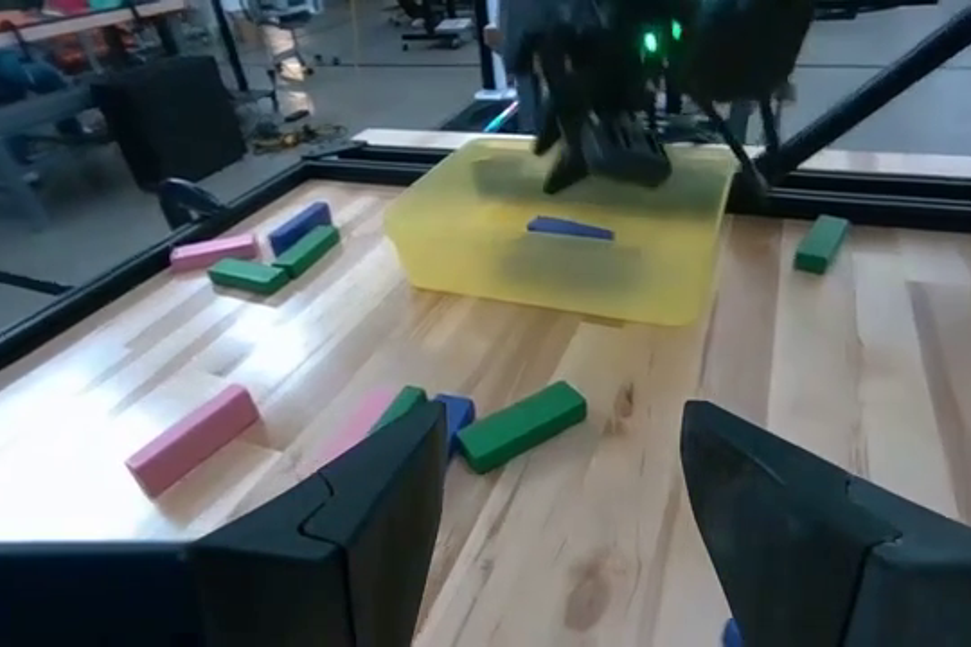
The vertical component of the pink block at (191, 437)'s offset from the gripper axis, in the wrist image, is 12 centimetres down.
Along where the gripper points, the separation between its tips and the pink block at (191, 437) is 20 centimetres.
The yellow tray at (558, 252) sits 31 centimetres from the gripper's fingertips.
Centering the tool tip on the green block at (518, 426) calls for a sideways translation of 1 centimetre left.
